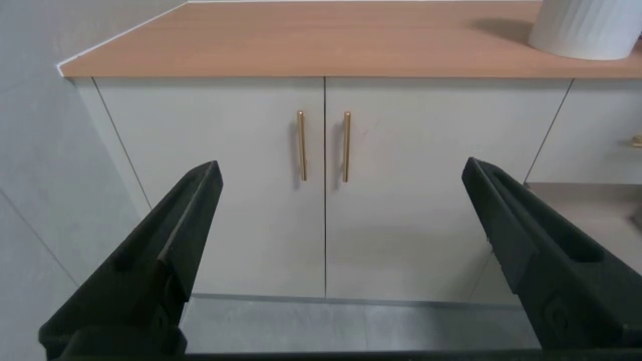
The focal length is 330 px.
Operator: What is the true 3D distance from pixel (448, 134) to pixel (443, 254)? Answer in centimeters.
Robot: Roughly 34.0 centimeters.
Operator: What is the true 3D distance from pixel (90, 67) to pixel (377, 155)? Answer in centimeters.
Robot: Roughly 51.5 centimeters.
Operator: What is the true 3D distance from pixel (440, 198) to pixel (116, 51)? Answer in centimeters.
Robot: Roughly 68.5 centimeters.
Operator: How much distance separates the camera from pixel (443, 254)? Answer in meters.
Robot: Roughly 0.797 meters.
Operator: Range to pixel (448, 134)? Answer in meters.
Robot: Roughly 0.587 meters.
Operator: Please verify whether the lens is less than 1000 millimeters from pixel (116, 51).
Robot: Yes.
